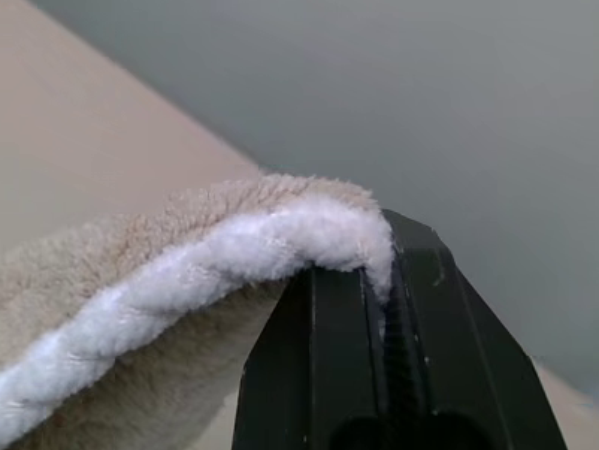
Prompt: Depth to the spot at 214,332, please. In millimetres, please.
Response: 91 millimetres.

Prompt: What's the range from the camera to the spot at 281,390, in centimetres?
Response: 6.5 centimetres.

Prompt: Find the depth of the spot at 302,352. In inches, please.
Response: 2.6 inches.

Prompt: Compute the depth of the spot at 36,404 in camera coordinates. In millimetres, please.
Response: 73 millimetres.

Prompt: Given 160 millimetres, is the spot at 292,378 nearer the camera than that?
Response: Yes.

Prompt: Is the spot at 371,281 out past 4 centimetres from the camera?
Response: Yes.

